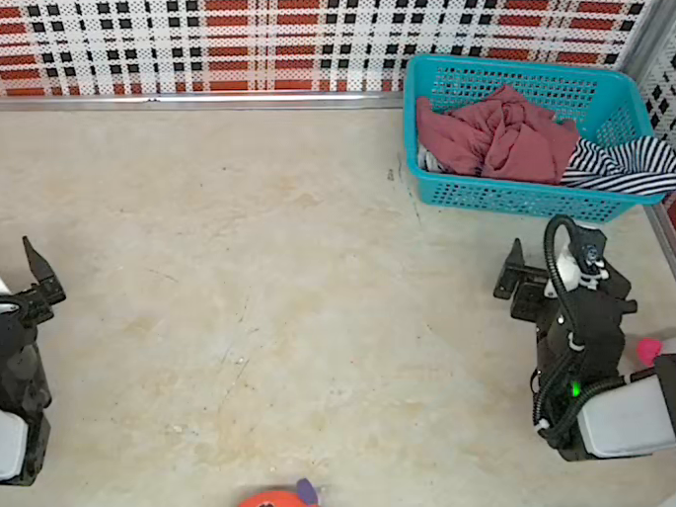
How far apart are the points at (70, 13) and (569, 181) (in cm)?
80.8
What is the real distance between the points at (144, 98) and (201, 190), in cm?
25.3
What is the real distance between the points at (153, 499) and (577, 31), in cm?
95.3
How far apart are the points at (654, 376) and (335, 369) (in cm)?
45.3
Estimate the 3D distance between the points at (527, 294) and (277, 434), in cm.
34.3
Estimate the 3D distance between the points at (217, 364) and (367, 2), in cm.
60.7
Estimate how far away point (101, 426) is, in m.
0.893
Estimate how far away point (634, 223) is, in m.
1.072
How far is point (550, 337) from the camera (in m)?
0.750
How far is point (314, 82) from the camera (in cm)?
128.1
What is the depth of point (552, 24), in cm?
116.8
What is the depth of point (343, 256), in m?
1.054
